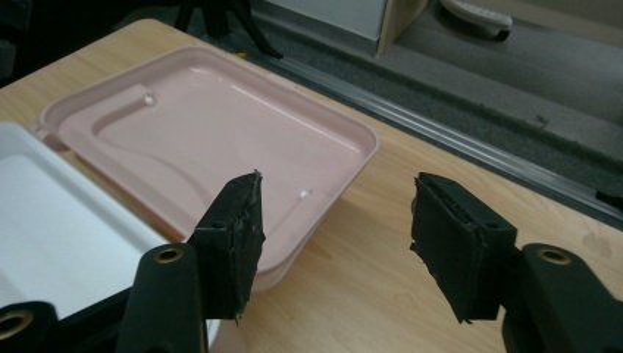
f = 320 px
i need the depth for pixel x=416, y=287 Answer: 280 mm
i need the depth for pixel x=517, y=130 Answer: 1225 mm
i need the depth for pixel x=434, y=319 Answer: 265 mm
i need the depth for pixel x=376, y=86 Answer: 1373 mm
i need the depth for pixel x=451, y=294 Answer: 77 mm
